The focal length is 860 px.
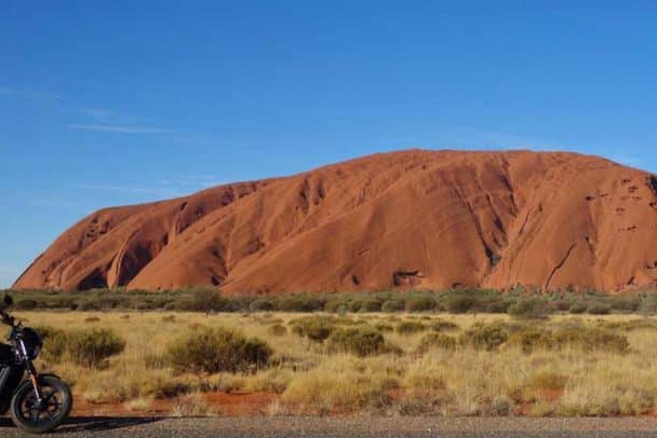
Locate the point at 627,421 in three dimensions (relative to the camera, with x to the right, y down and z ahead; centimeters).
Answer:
(354, 240, 1015)

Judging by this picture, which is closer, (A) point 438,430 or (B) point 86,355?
(A) point 438,430

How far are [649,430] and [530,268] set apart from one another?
71.6 metres

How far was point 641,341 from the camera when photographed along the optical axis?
23078 mm

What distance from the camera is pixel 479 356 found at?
17.8 meters

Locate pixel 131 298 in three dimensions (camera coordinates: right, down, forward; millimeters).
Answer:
(-14678, 5888, 66107)

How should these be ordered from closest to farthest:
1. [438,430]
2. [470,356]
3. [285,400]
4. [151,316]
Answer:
[438,430], [285,400], [470,356], [151,316]

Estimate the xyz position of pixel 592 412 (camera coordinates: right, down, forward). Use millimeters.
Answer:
(3500, 2568, 11370)

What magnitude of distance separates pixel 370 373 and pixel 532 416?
16.1 ft

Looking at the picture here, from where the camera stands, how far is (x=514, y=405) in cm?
1194

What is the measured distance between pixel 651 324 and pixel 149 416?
82.8ft

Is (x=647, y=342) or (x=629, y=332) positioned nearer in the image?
(x=647, y=342)

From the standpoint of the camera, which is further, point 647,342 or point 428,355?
point 647,342

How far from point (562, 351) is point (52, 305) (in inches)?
1898

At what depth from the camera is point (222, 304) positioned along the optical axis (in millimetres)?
55915

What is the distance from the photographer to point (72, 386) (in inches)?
567

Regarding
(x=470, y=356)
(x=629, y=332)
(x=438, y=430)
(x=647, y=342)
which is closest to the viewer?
(x=438, y=430)

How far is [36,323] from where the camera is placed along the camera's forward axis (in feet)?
112

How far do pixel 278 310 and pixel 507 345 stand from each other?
32.3m

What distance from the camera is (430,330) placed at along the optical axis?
1125 inches

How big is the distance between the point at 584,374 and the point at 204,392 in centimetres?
645

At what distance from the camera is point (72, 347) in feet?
61.2

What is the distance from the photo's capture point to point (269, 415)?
11.3 meters
